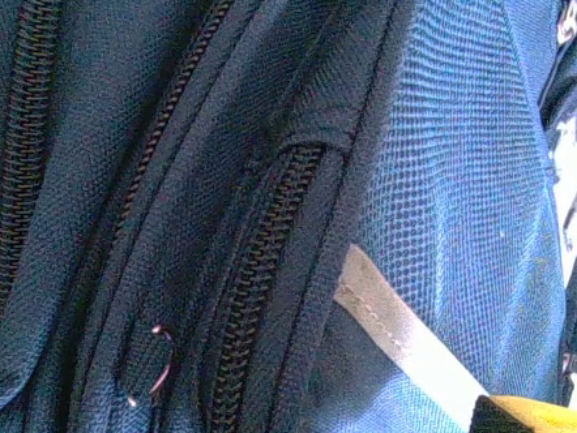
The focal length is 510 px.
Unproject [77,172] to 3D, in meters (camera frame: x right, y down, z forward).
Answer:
(-0.035, -0.007, 0.083)

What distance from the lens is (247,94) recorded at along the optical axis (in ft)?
0.308

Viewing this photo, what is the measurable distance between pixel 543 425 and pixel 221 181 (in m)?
0.065

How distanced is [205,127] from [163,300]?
0.102 feet

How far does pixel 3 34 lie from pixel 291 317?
0.073 m

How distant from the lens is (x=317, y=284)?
0.272ft

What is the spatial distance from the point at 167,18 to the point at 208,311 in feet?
0.177

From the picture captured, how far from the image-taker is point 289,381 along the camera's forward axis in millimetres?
82

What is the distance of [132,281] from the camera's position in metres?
0.082

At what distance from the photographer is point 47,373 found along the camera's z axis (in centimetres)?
7.8

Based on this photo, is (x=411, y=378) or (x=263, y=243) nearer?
(x=263, y=243)

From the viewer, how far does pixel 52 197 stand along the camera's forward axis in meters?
0.081

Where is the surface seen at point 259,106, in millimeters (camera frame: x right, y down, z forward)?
(-6, -21, 96)

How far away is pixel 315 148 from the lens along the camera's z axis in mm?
91

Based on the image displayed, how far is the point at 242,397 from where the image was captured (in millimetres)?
84

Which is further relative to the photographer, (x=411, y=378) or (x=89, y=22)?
(x=411, y=378)

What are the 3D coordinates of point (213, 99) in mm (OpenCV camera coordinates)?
(-13, -20, 89)

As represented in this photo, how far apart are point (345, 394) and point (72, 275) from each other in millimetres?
59

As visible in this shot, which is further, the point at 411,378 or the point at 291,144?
the point at 411,378

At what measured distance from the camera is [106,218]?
86 mm
